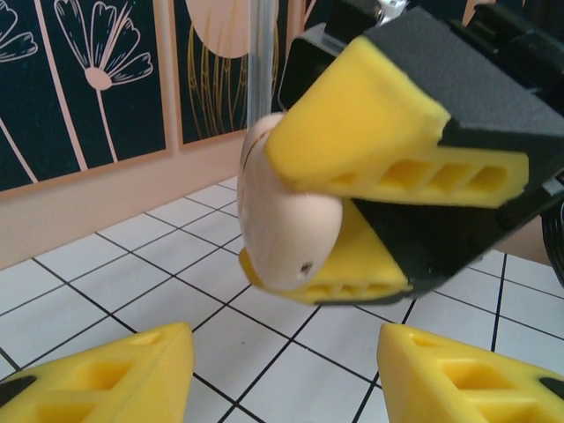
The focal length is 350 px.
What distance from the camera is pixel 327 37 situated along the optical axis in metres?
0.164

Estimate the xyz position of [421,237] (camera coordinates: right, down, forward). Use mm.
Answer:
(60, 10, 148)

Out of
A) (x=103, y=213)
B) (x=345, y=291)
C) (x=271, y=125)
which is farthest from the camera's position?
(x=103, y=213)

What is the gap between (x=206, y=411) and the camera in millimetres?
321

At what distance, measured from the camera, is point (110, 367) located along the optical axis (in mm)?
70

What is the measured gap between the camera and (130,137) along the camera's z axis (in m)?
0.606

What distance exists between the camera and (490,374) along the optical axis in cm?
6.7

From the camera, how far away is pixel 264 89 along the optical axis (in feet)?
2.727

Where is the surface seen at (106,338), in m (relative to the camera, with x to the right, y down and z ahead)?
(-0.197, 0.142, 0.391)

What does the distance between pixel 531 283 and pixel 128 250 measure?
2.066ft

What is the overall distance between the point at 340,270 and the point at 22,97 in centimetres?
52.1

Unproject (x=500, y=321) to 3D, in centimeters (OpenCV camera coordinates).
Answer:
(28.8, 14.0, 45.0)

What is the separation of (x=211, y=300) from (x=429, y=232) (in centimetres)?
36.2

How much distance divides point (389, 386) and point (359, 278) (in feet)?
0.164

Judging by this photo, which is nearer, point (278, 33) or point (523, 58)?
point (523, 58)

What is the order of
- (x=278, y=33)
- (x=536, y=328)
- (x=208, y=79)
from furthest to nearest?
(x=278, y=33) > (x=208, y=79) > (x=536, y=328)

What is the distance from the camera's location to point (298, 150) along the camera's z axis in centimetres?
8.3

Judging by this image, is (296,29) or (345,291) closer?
(345,291)

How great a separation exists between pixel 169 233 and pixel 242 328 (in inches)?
10.19

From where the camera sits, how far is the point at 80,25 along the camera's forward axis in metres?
0.491

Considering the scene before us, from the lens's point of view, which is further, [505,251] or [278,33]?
[278,33]

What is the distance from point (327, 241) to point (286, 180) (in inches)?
0.80

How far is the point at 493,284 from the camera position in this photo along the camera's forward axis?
1.716ft
